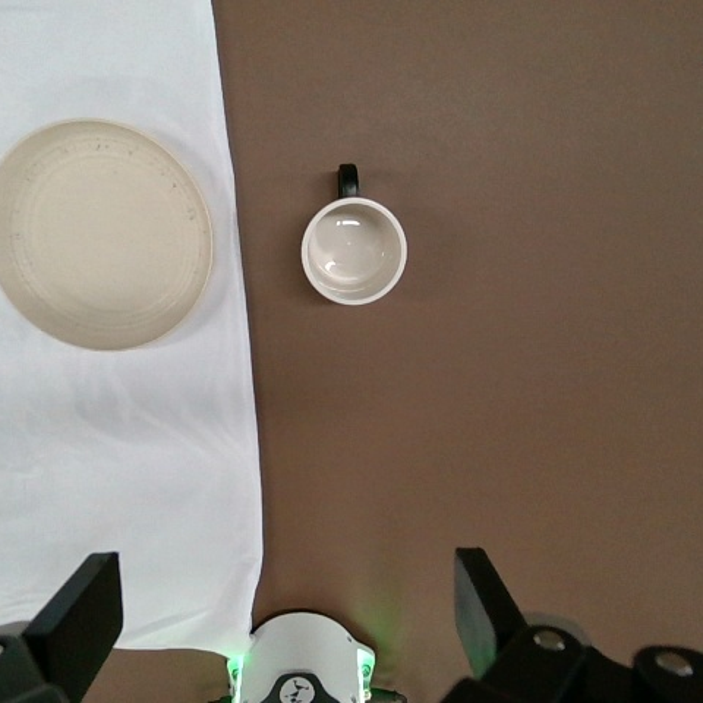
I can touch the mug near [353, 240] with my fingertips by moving 0.043m to the right, 0.125m up and 0.429m forward.
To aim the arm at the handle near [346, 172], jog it 0.034m to the right and 0.187m up.
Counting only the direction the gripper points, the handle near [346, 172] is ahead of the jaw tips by 0.396m.
